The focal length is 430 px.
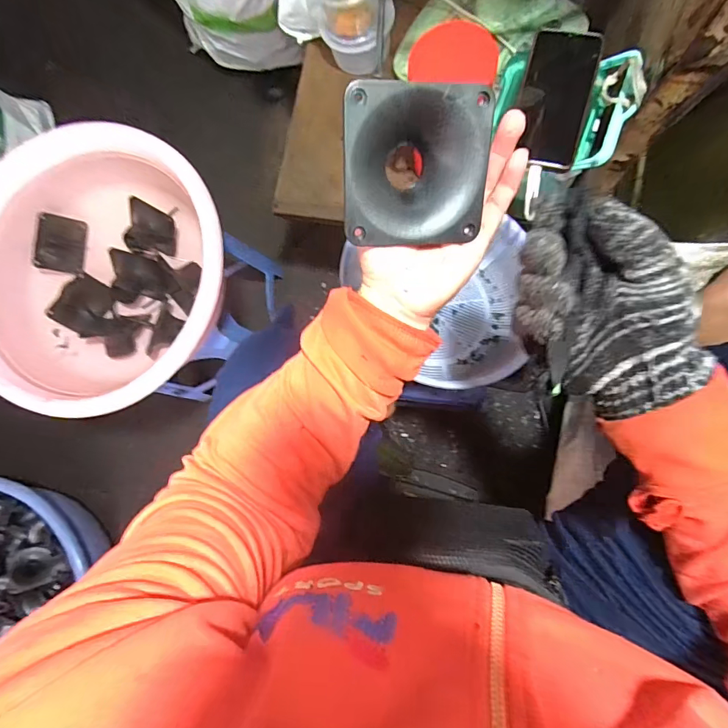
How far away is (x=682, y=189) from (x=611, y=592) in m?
0.748

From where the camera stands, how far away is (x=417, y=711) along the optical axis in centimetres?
17.9

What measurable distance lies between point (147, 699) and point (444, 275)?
0.872 feet

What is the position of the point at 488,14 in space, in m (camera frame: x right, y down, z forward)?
(0.189, -0.529, 0.651)

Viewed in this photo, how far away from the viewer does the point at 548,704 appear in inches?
7.57

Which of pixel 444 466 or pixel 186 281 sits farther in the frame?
pixel 444 466

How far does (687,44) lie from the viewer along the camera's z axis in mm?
391

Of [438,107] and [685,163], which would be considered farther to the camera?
[685,163]

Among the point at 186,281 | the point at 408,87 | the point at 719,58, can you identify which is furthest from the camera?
the point at 186,281

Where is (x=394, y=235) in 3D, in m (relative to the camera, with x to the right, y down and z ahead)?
(0.020, -0.085, 0.285)

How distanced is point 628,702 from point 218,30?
4.542 feet

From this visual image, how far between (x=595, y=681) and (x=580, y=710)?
0.022 meters

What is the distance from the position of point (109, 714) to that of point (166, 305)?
63.2 centimetres

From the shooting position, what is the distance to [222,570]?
234mm

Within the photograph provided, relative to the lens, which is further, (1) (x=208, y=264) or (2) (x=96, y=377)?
(2) (x=96, y=377)

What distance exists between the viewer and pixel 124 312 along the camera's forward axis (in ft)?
2.240

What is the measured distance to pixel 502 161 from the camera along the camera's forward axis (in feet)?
0.898

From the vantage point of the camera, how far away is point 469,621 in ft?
0.755

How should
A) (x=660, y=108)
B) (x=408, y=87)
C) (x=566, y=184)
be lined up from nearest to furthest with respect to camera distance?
(x=408, y=87) → (x=660, y=108) → (x=566, y=184)

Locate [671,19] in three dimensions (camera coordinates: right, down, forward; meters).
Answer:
(0.305, -0.341, 0.426)

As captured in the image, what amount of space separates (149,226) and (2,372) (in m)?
0.315

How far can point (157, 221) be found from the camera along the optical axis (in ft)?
2.274

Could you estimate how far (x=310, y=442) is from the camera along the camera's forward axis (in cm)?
30.9
